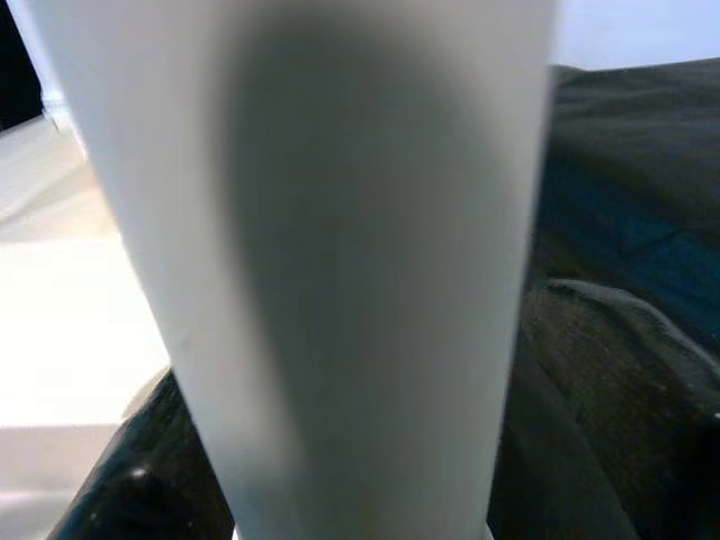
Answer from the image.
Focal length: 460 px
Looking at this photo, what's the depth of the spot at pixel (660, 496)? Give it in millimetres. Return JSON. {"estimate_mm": 61}
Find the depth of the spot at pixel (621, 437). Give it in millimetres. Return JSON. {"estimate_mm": 64}
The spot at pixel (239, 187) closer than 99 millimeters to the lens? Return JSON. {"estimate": true}
